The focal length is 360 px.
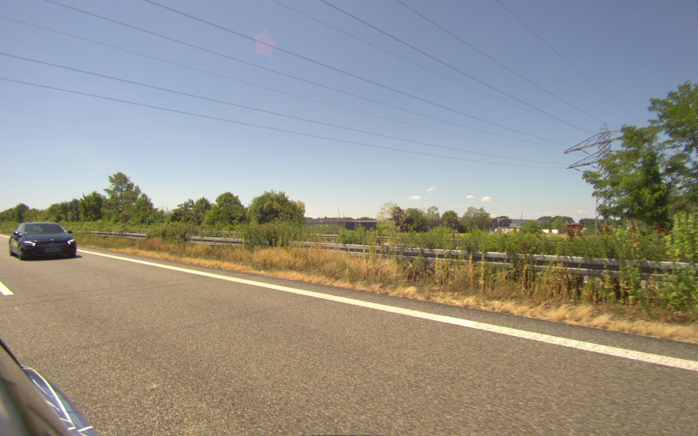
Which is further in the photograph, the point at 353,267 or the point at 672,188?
the point at 672,188

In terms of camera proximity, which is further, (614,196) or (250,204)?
(250,204)

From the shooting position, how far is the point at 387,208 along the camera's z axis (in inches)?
366

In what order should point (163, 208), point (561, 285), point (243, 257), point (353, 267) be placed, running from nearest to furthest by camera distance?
1. point (561, 285)
2. point (353, 267)
3. point (243, 257)
4. point (163, 208)

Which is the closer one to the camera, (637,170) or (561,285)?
(561,285)

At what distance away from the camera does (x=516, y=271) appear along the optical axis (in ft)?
23.1

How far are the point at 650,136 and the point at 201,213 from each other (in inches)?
2369

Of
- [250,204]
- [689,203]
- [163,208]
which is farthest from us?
[163,208]

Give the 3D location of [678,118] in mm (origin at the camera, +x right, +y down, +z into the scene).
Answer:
(19072, -5423, 20624)

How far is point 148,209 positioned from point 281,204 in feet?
153

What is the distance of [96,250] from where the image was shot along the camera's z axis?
19.8 metres

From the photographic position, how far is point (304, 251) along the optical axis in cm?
1051

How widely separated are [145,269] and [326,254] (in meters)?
5.89

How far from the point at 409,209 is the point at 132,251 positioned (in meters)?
13.7

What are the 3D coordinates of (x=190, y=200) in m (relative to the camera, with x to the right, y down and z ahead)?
(-28.09, -2.88, 66.45)

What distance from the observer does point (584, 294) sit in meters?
6.28

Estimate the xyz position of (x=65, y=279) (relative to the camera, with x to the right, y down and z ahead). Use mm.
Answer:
(-7172, 1575, 9361)

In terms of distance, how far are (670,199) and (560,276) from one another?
22.7m

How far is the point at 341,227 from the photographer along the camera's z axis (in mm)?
11043

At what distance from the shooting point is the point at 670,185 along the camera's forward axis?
2215cm

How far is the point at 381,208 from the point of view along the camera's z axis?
30.7ft

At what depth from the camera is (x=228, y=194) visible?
58.6m

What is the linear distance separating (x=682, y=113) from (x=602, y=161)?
470 cm
